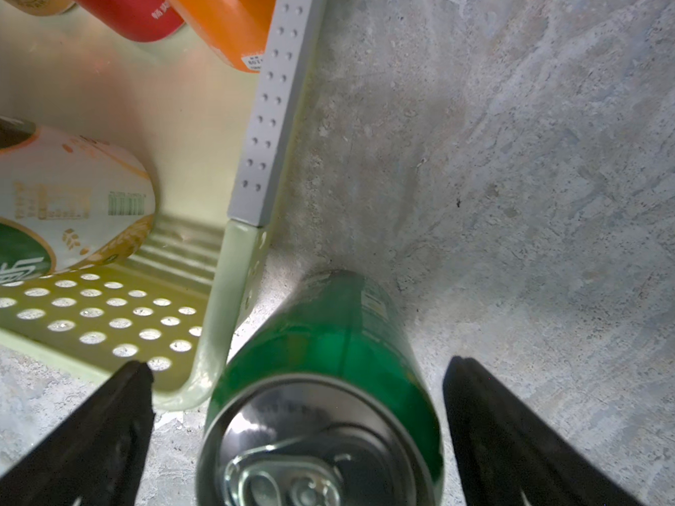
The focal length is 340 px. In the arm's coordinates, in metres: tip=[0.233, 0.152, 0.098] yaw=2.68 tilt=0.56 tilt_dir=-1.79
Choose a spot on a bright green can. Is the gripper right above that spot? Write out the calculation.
Bright green can: at (326, 335)
Where the gripper would land: (310, 433)
Error right in the image ~ 0.005 m
Error up in the image ~ 0.027 m
Image right, in the arm's axes = (cos(yaw), sin(yaw)) = (cos(2.68), sin(2.68)) = (-0.895, 0.445)
Image up, in the arm's axes = (-sin(yaw), cos(yaw)) = (-0.445, -0.895)
Move = error right * image right + error up * image up = 0.005 * (-0.895, 0.445) + 0.027 * (-0.445, -0.895) = (-0.016, -0.022) m
Goal = tip + move = (0.233, 0.152) + (-0.016, -0.022) = (0.217, 0.130) m
Length of the move = sqrt((-0.016)**2 + (-0.022)**2) = 0.027 m
Lined up (within 0.02 m)? 0.027 >= 0.02, so no
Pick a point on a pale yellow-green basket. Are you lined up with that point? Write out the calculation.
Pale yellow-green basket: at (274, 119)
Where the gripper would land: (310, 433)
Error right in the image ~ -0.014 m
Error up in the image ~ 0.088 m
Image right, in the arm's axes = (cos(yaw), sin(yaw)) = (cos(2.68), sin(2.68)) = (-0.895, 0.445)
Image up, in the arm's axes = (-sin(yaw), cos(yaw)) = (-0.445, -0.895)
Move = error right * image right + error up * image up = -0.014 * (-0.895, 0.445) + 0.088 * (-0.445, -0.895) = (-0.027, -0.085) m
Goal = tip + move = (0.233, 0.152) + (-0.027, -0.085) = (0.206, 0.067) m
Length of the move = sqrt((-0.027)**2 + (-0.085)**2) = 0.089 m
Lined up (within 0.02 m)? 0.089 >= 0.02, so no
